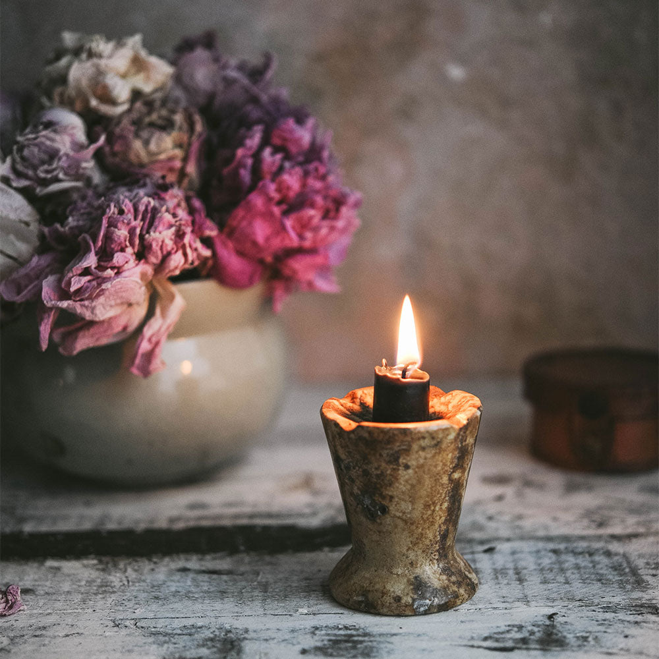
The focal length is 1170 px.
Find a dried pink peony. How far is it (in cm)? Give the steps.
Pixel: (281, 211)
Opposite edges: (277, 310), (285, 117)
Span in the image = √((285 − 277)² + (310 − 117)²) = 193 px
Real span ≈ 9.6 cm
Depth = focal length × real span / span in the image = 1170 × 9.6 / 193 = 58.2 cm
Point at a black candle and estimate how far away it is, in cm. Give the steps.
Pixel: (402, 379)
Opposite edges: (398, 422), (408, 296)
Span in the image = √((408 − 398)² + (422 − 296)²) = 126 px
Real span ≈ 5.3 cm
Depth = focal length × real span / span in the image = 1170 × 5.3 / 126 = 49.2 cm
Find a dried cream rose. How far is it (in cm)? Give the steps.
Pixel: (101, 73)
Opposite edges: (42, 78), (172, 68)
Span in the image = √((172 − 42)² + (78 − 68)²) = 130 px
Real span ≈ 6.4 cm
Depth = focal length × real span / span in the image = 1170 × 6.4 / 130 = 57.6 cm
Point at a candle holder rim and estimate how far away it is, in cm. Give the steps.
Pixel: (366, 401)
Opposite edges: (320, 411), (481, 411)
Span in the image = 481 − 320 = 161 px
Real span ≈ 6.9 cm
Depth = focal length × real span / span in the image = 1170 × 6.9 / 161 = 50.1 cm
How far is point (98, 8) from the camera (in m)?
0.729
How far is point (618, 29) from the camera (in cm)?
74.5
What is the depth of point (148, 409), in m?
0.587
